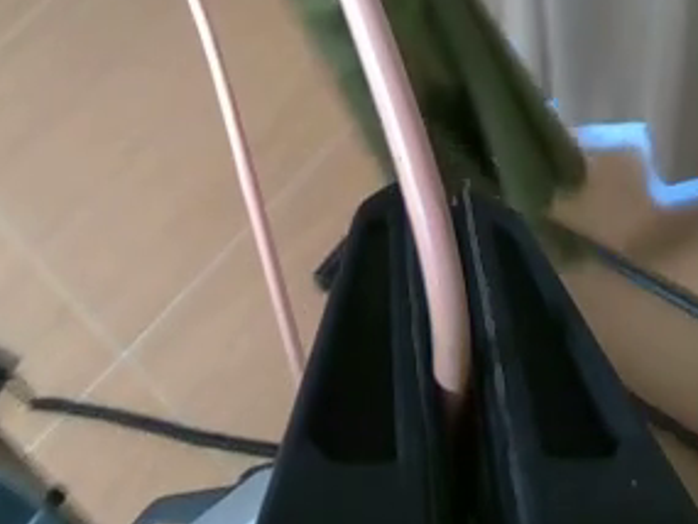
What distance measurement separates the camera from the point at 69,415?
1.271 meters

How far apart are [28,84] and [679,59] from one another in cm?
122.4

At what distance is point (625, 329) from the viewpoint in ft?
3.501

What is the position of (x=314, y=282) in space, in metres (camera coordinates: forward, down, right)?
(1.240, 0.033, -0.051)

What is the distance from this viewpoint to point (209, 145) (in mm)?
1397

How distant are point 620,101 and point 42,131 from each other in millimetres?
1048

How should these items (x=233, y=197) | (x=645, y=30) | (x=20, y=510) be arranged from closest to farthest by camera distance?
(x=20, y=510)
(x=645, y=30)
(x=233, y=197)

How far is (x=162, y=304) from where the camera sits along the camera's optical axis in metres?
1.305

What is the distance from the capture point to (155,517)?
936 millimetres

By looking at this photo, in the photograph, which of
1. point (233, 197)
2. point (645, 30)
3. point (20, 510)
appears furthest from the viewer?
point (233, 197)

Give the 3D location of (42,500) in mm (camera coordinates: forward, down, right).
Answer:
(430, 126, -161)

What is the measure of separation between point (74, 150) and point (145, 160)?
0.160 meters

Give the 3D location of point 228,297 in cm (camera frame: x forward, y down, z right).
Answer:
(127.3, 5.7, -18.7)

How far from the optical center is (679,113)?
0.993 meters

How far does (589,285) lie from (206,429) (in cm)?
59.5

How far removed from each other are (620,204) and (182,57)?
84.0cm

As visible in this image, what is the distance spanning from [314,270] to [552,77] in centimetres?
45.6

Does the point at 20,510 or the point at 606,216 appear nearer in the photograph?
the point at 20,510

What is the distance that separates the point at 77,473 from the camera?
4.040 feet

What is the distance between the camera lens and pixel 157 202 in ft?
4.545

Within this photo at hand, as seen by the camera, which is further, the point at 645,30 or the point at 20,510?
the point at 645,30

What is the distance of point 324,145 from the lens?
1.321 metres
